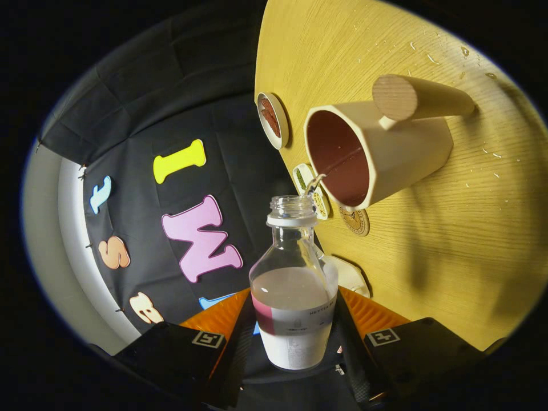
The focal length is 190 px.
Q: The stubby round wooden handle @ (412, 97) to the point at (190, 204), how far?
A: 0.830 m
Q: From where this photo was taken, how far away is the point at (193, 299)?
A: 0.711 m
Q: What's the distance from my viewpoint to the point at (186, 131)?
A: 0.810 m
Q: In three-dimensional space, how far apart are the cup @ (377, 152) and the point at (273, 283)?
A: 0.103 m
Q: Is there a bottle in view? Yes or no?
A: yes
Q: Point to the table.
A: (440, 240)
